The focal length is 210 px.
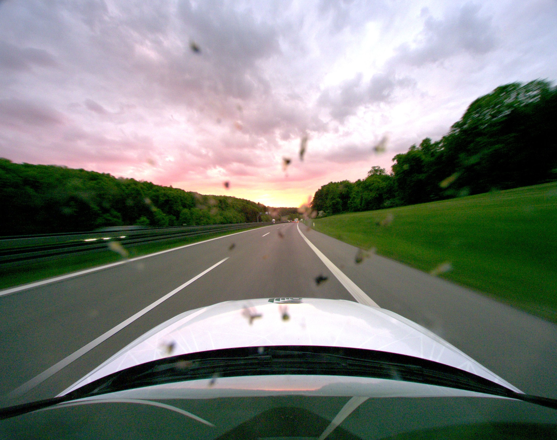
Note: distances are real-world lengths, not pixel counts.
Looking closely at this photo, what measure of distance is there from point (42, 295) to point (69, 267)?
3.04m

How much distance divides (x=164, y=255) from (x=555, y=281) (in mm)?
12185

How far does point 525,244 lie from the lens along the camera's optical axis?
5.91 meters

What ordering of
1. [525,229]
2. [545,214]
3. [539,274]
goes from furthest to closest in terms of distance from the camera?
[545,214]
[525,229]
[539,274]

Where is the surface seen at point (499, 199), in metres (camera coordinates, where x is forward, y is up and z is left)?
(23.87, 2.23, -24.87)

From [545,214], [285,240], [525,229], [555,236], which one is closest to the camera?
[555,236]

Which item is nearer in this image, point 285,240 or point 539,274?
point 539,274

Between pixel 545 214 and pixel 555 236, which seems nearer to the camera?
pixel 555 236

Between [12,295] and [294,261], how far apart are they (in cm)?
708

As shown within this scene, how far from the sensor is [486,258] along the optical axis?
5.43 metres

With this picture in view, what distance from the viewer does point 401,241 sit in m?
10.9

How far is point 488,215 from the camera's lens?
8.83 m

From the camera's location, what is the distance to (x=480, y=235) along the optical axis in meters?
6.70

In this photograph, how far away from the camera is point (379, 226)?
16.6m

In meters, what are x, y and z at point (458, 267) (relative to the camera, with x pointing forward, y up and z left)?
(5.40, -1.25, -4.57)

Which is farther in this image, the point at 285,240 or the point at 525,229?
the point at 285,240

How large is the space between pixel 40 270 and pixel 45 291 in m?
2.45

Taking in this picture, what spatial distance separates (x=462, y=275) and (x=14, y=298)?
1003 cm

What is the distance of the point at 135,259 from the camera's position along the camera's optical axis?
8746mm

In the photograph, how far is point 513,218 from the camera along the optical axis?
771 centimetres

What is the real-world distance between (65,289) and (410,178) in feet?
285

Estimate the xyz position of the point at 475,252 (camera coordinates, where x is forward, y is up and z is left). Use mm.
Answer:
(6511, -1056, -6033)

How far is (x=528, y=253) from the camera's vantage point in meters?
5.47
